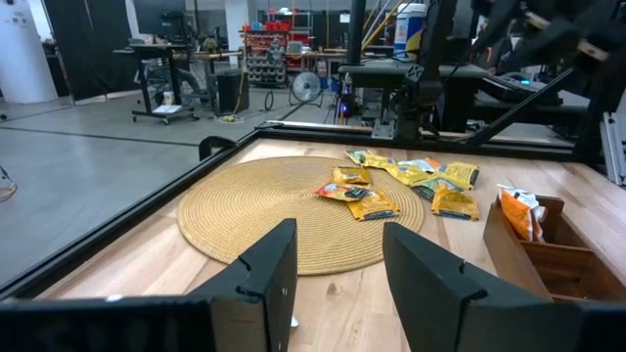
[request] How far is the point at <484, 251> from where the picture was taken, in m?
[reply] Roughly 0.36 m.
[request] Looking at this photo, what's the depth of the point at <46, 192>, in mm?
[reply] The depth is 1939 mm.
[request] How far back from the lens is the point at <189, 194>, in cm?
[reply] Close to 47 cm.
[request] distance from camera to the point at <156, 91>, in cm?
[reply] It's roughly 348 cm from the lens.
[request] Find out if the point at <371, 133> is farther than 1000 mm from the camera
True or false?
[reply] false
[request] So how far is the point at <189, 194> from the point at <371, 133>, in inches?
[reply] About 17 in.
